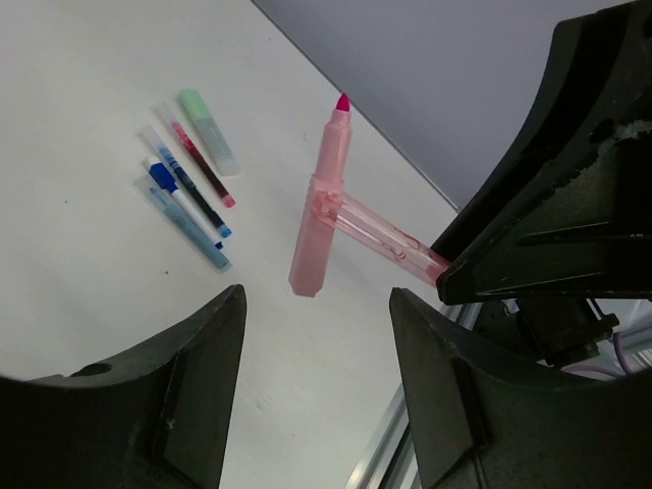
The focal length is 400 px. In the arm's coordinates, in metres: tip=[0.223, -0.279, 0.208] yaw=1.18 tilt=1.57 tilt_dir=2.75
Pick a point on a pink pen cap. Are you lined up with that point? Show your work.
Pink pen cap: at (311, 252)
Going straight down, the gripper lands at: (180, 429)
Error right in the image: about -0.009 m, after correcting for the viewing angle (in raw pixels, the point is right of the landing spot)
Error up in the image: about 0.014 m
Image right, in the arm's axes = (cos(yaw), sin(yaw)) = (cos(1.18), sin(1.18)) = (0.381, 0.925)
Image up, in the arm's axes = (-sin(yaw), cos(yaw)) = (-0.925, 0.381)
Move = error right * image right + error up * image up = -0.009 * (0.381, 0.925) + 0.014 * (-0.925, 0.381) = (-0.016, -0.003) m
New position = tip + move = (0.223, -0.279) + (-0.016, -0.003) = (0.207, -0.282) m
Length of the move = sqrt((-0.016)^2 + (-0.003)^2) = 0.016 m
Lined up (within 0.02 m)? 0.016 < 0.02, so yes
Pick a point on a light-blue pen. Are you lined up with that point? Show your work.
Light-blue pen: at (159, 198)
Going straight down, the gripper lands at: (180, 429)
Error right in the image: about -0.068 m
Error up in the image: about 0.192 m
Image right, in the arm's axes = (cos(yaw), sin(yaw)) = (cos(1.18), sin(1.18)) = (0.381, 0.925)
Image up, in the arm's axes = (-sin(yaw), cos(yaw)) = (-0.925, 0.381)
Move = error right * image right + error up * image up = -0.068 * (0.381, 0.925) + 0.192 * (-0.925, 0.381) = (-0.204, 0.010) m
New position = tip + move = (0.223, -0.279) + (-0.204, 0.010) = (0.019, -0.269) m
Length of the move = sqrt((-0.204)^2 + 0.010^2) = 0.204 m
Lined up (within 0.02 m)? 0.204 >= 0.02, so no
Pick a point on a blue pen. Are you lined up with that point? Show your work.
Blue pen: at (153, 138)
Going straight down, the gripper lands at: (180, 429)
Error right in the image: about -0.095 m
Error up in the image: about 0.259 m
Image right, in the arm's axes = (cos(yaw), sin(yaw)) = (cos(1.18), sin(1.18)) = (0.381, 0.925)
Image up, in the arm's axes = (-sin(yaw), cos(yaw)) = (-0.925, 0.381)
Move = error right * image right + error up * image up = -0.095 * (0.381, 0.925) + 0.259 * (-0.925, 0.381) = (-0.276, 0.011) m
New position = tip + move = (0.223, -0.279) + (-0.276, 0.011) = (-0.053, -0.268) m
Length of the move = sqrt((-0.276)^2 + 0.011^2) = 0.276 m
Lined up (within 0.02 m)? 0.276 >= 0.02, so no
